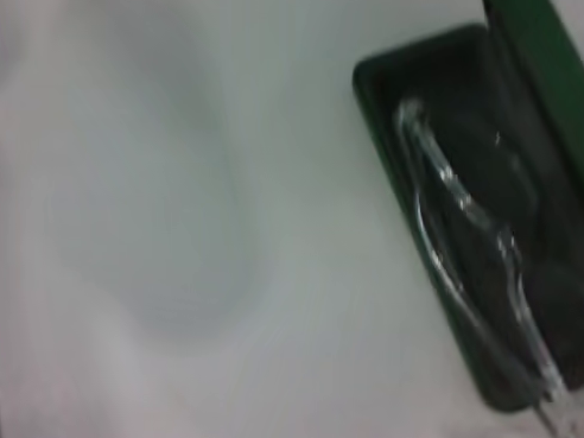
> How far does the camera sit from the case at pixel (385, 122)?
I'd estimate 30.9 centimetres.
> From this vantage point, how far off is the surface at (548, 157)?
I'd say 29.6 centimetres.
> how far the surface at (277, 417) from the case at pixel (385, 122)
Approximately 13.2 centimetres.
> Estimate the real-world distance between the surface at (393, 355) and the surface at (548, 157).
I'd say 10.4 centimetres.
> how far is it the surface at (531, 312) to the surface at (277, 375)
That's roughly 10.6 centimetres.
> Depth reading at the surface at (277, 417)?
The surface at (277, 417) sits about 30.0 centimetres away.
